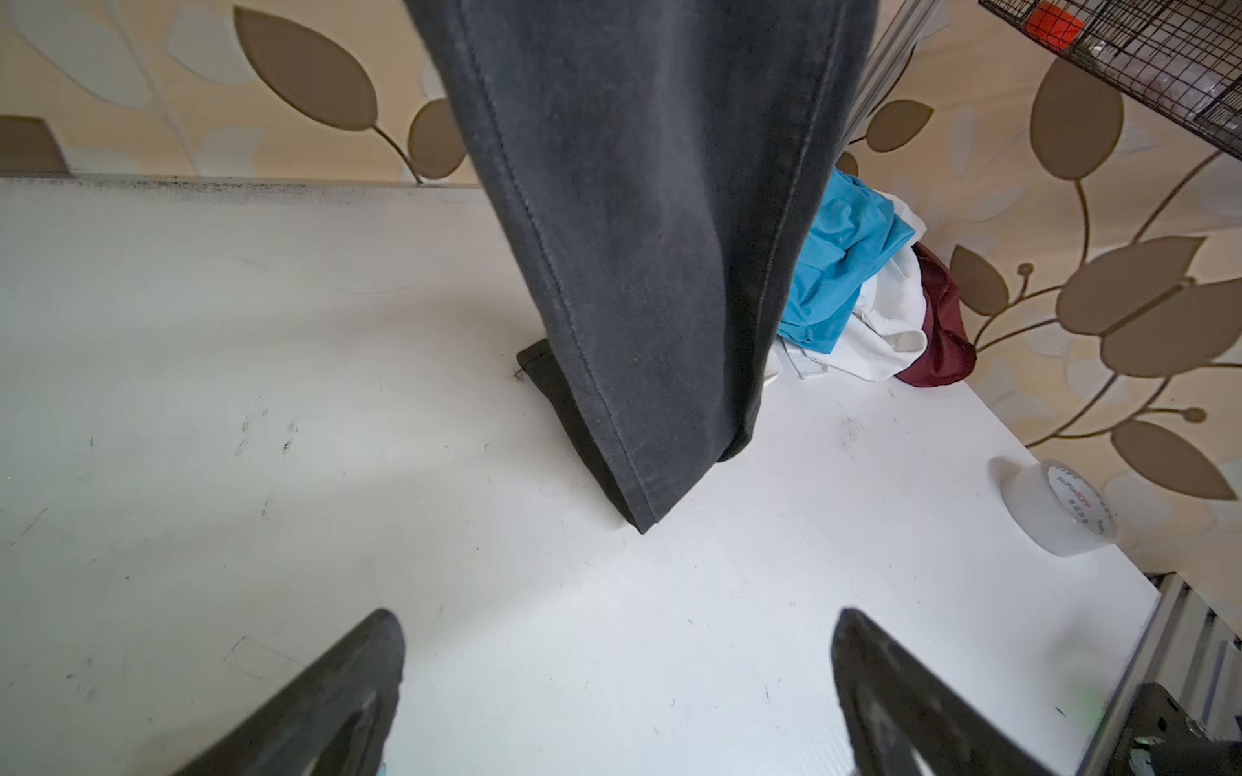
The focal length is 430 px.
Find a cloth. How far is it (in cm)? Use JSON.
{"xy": [860, 233], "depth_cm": 54.3}
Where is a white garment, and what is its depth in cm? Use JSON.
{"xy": [882, 343], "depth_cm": 55.1}
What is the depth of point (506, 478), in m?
0.33
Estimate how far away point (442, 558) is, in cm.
28.2
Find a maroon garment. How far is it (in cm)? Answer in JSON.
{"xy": [946, 362], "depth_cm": 59.3}
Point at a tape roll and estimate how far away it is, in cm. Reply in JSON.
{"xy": [1054, 502], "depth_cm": 46.2}
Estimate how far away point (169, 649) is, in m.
0.22
